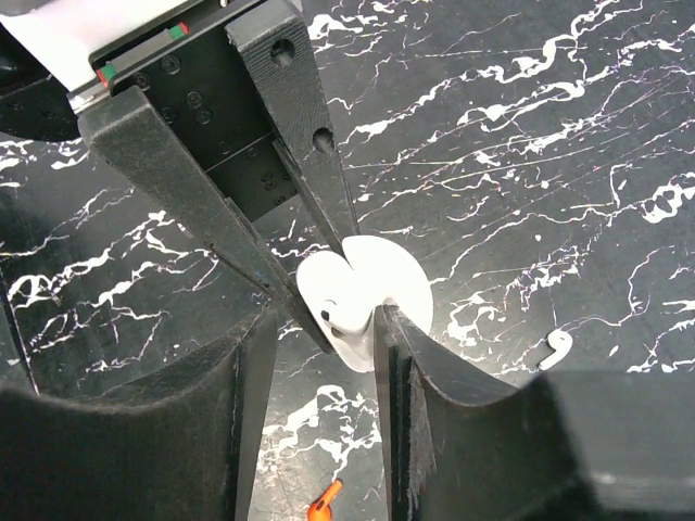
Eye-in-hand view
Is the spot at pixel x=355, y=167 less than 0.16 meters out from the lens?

No

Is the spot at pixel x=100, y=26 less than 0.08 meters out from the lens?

No

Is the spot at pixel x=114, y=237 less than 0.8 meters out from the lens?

Yes

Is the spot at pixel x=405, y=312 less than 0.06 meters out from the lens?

No

